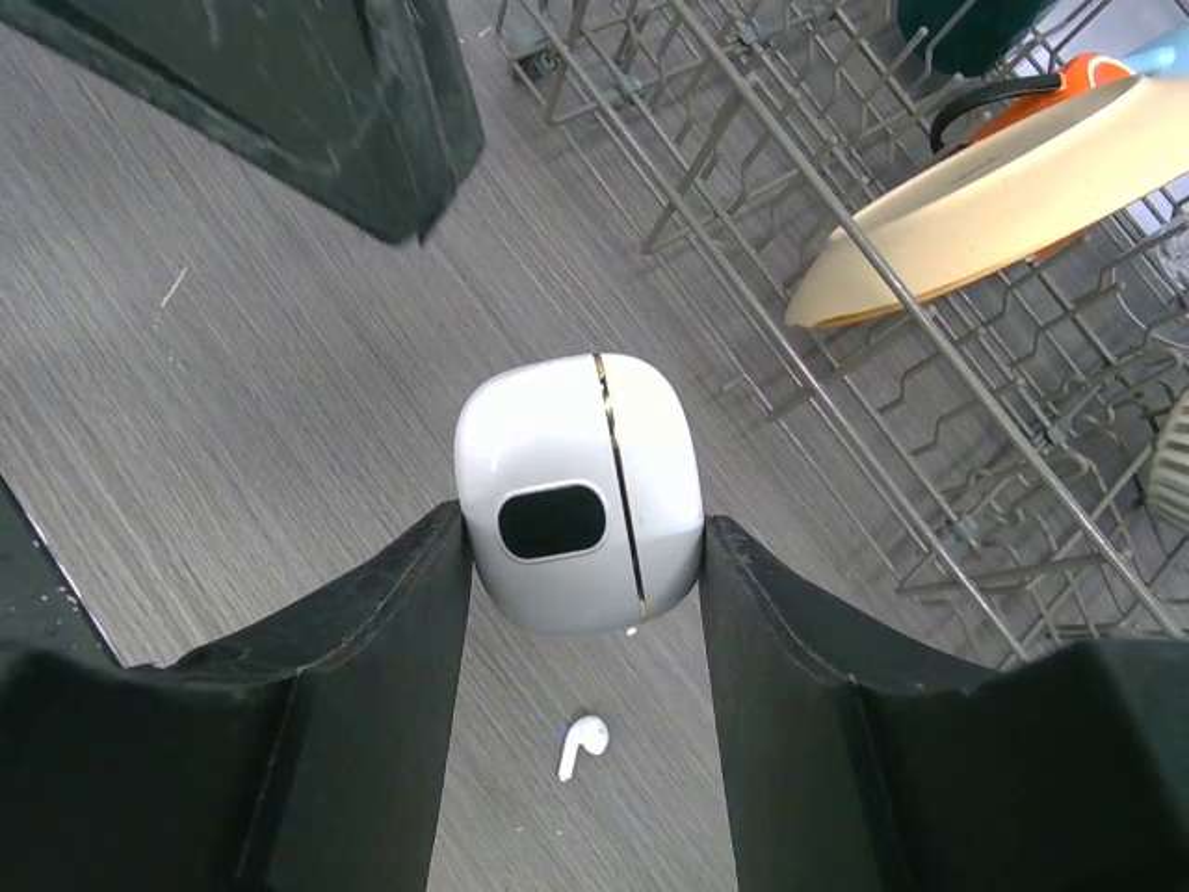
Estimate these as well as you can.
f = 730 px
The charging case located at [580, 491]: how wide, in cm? approximately 4.3 centimetres
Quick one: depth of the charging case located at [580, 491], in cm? approximately 12.7 centimetres
